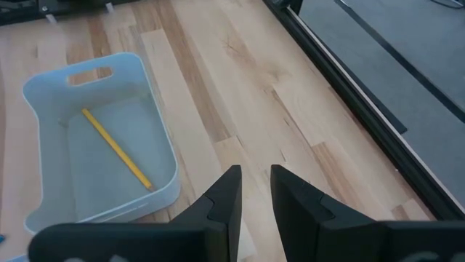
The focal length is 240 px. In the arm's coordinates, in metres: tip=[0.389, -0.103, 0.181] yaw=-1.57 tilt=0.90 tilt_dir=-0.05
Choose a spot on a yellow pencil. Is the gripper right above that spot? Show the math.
Yellow pencil: pixel (92, 120)
Spot straight below the gripper: (231, 233)
Gap right in the picture: about -0.202 m
Gap up in the picture: about 0.145 m
Picture right, in the arm's axes = (cos(yaw), sin(yaw)) = (cos(-1.57), sin(-1.57)) = (0.001, -1.000)
Picture up, in the arm's axes = (-sin(yaw), cos(yaw)) = (1.000, 0.001)
Move = gap right * picture right + gap up * picture up = -0.202 * (0.001, -1.000) + 0.145 * (1.000, 0.001) = (0.145, 0.202) m
Target = tip + move = (0.389, -0.103) + (0.145, 0.202) = (0.534, 0.099) m
Length of the move = sqrt(0.145^2 + 0.202^2) = 0.249 m
Lined up (within 0.02 m)? 0.249 >= 0.02, so no
